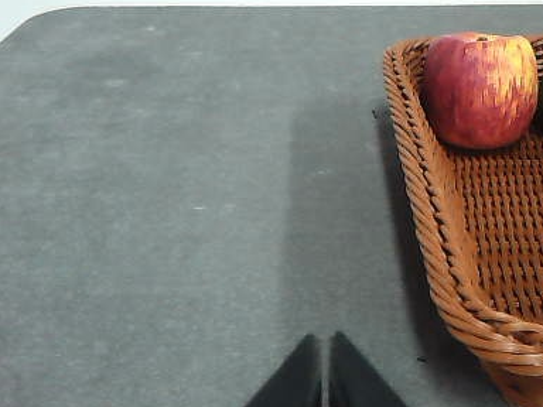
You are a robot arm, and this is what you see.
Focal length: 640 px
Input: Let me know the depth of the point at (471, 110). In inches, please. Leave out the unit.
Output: 14.3
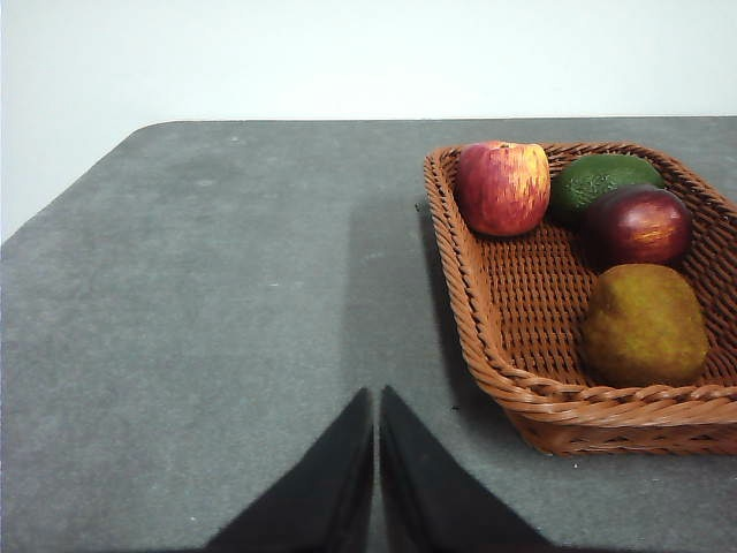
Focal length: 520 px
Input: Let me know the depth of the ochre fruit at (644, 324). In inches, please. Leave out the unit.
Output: 9.7
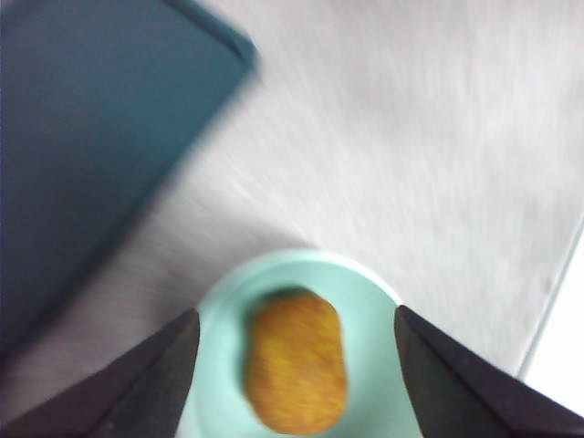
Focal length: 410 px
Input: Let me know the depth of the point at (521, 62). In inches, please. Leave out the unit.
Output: 13.6
